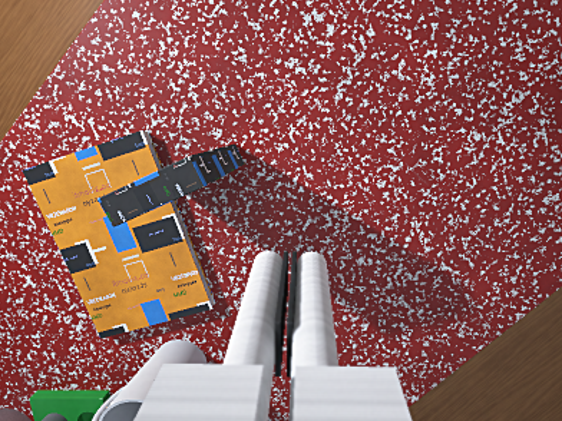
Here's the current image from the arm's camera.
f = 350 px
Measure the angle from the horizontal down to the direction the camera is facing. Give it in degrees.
~74 deg

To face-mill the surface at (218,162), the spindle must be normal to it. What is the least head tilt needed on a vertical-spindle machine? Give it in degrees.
~90 deg

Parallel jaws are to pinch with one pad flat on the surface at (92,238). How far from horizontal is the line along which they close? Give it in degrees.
~90 deg

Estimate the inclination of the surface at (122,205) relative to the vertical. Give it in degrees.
~90 deg

